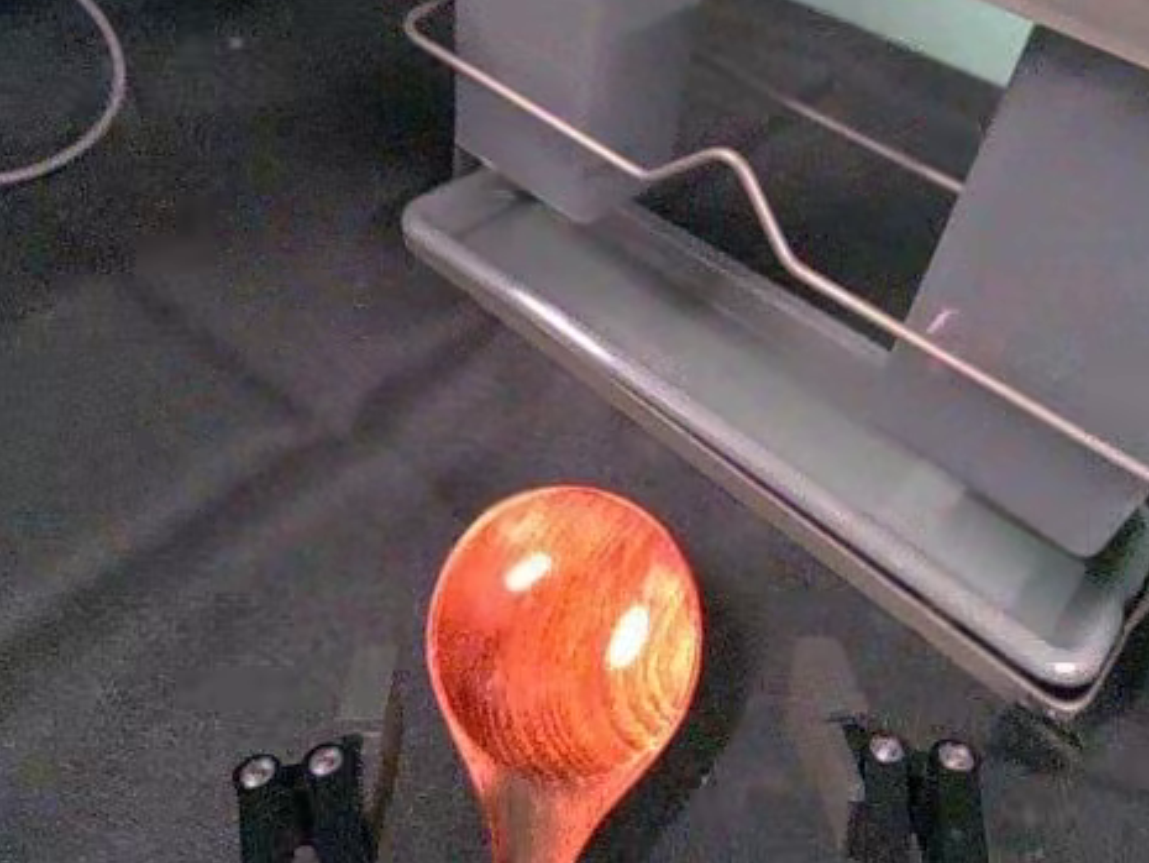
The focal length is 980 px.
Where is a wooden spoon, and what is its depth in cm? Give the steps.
Pixel: (567, 604)
Endpoints: (519, 494), (616, 801)
Apparent span = sqrt((616 - 519)^2 + (801 - 494)^2) = 322 px
Physical span ≈ 6.6 cm
Distance from the camera = focal length * physical span / apparent span = 980 * 6.6 / 322 = 20.1 cm
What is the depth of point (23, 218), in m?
0.329
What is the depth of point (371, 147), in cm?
36.9
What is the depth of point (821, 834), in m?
0.209
